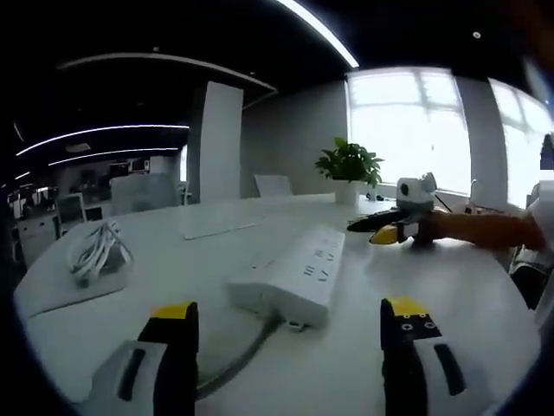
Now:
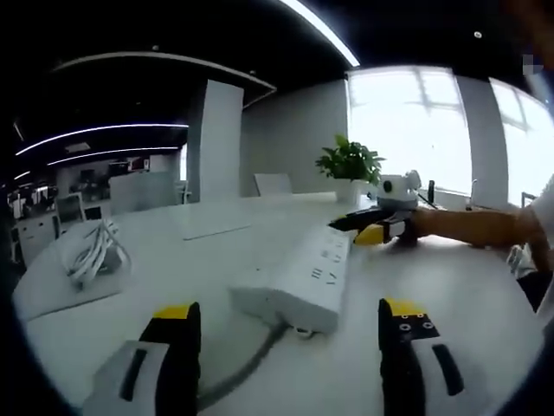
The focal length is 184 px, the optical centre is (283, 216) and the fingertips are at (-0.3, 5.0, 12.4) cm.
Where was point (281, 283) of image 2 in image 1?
[275, 280]
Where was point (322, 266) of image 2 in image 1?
[315, 264]
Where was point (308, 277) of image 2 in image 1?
[301, 274]
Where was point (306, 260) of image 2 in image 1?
[300, 258]
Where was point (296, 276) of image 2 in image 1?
[289, 274]
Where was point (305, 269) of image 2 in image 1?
[299, 267]
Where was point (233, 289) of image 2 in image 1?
[229, 286]
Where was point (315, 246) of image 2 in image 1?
[310, 246]
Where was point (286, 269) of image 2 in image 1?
[281, 266]
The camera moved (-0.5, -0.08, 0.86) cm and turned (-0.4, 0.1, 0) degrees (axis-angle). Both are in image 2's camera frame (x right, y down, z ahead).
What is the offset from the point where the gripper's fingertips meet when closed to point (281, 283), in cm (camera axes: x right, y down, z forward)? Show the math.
In image 1: (275, 280)
Lens distortion: small
With the camera's turn undone = (275, 280) rotated by (0.4, -0.1, 0) degrees = (275, 279)
Parallax in x = 275 − 281 = -6 px, too small to triangulate
Estimated depth ≈ 12.7 cm
Right of the camera ≈ -0.2 cm
Down from the camera ≈ 4.8 cm
Offset = (right, down, depth) − fingertips = (-0.2, 4.8, 12.7) − (-0.3, 5.0, 12.4) = (0.1, -0.2, 0.3) cm
Between the fingers? yes
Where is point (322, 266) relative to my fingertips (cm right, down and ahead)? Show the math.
In image 1: (315, 264)
Lens distortion: small
With the camera's turn undone = (315, 264) rotated by (0.4, -0.1, 0) degrees = (315, 263)
Parallax in x = 315 − 322 = -7 px, too small to triangulate
Estimated depth ≈ 16.4 cm
Right of the camera ≈ 3.6 cm
Down from the camera ≈ 4.6 cm
Offset = (right, down, depth) − fingertips = (3.6, 4.6, 16.4) − (-0.3, 5.0, 12.4) = (3.9, -0.4, 4.0) cm
Between the fingers? no
